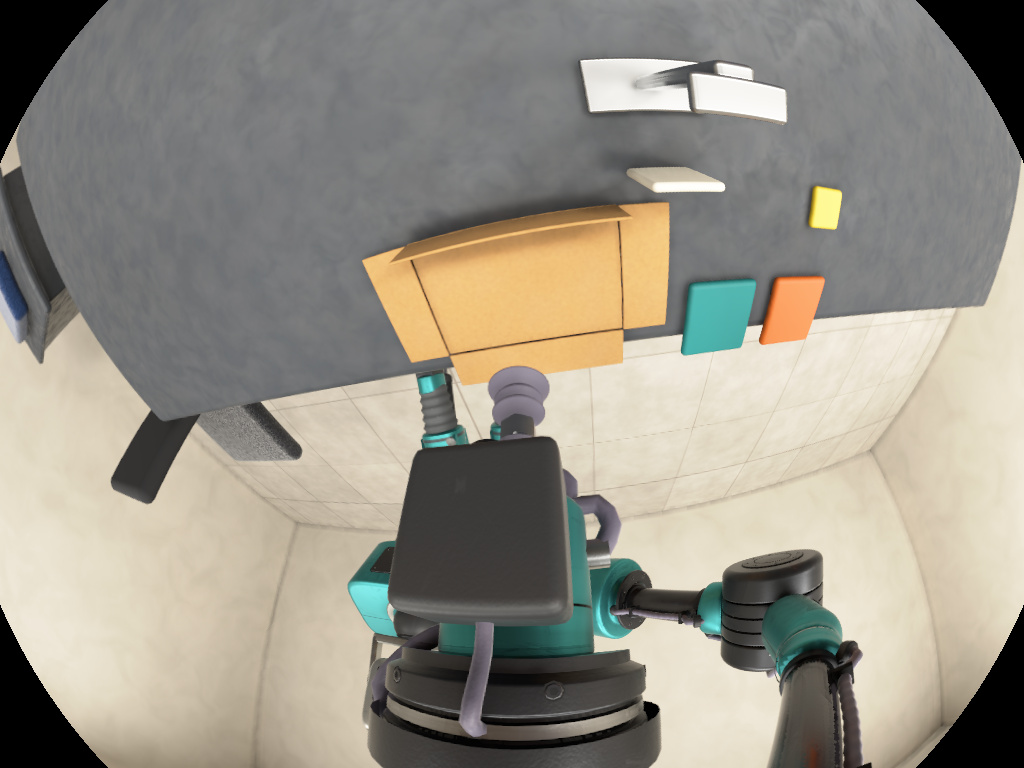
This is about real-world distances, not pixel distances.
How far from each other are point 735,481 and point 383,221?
9.637 feet

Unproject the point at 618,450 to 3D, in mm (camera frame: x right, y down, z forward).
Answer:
(626, 391, 1883)

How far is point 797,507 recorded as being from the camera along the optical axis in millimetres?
2126

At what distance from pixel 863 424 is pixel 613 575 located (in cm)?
335.6

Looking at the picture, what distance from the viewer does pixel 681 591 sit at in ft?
0.845

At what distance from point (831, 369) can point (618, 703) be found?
2.348m

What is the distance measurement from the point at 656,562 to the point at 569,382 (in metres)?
1.847

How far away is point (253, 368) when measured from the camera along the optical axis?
411 millimetres

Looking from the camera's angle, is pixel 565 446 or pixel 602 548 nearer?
pixel 602 548

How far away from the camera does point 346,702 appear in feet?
5.556

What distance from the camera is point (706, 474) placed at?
7.004 feet

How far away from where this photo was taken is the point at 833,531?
1819 mm

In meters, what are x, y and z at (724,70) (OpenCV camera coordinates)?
(0.100, -0.148, 0.085)

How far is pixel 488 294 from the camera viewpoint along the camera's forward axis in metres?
0.331

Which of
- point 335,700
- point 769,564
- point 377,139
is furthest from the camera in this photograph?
point 335,700

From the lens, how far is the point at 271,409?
1704 millimetres

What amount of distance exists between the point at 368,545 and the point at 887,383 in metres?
4.875

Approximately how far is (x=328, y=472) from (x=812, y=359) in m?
3.260

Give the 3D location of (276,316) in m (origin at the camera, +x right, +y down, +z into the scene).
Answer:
(-0.299, -0.086, 0.348)

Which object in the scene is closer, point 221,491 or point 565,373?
point 565,373

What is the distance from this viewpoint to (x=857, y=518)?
1.768 meters

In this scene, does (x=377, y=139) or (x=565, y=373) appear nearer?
(x=377, y=139)

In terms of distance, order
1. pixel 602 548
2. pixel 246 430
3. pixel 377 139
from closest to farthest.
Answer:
pixel 602 548 < pixel 377 139 < pixel 246 430
